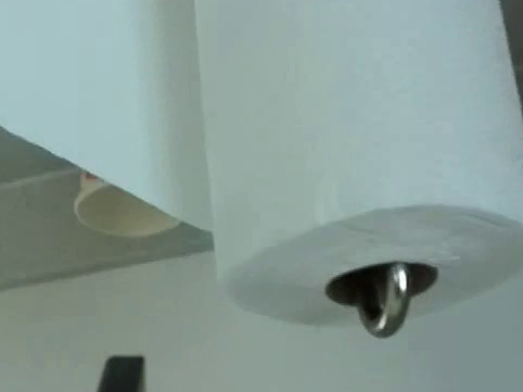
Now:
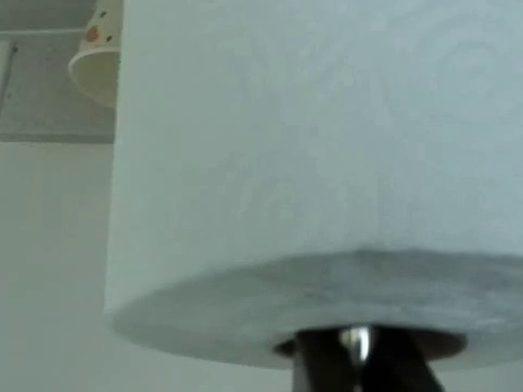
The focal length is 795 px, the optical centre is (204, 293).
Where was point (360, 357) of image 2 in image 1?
moved
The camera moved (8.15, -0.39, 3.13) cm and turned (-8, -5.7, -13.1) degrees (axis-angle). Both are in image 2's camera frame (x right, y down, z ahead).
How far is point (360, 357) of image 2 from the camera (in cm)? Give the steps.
In image 1: it moved, so can't triangulate
Depth by eye ≈ 16.2 cm
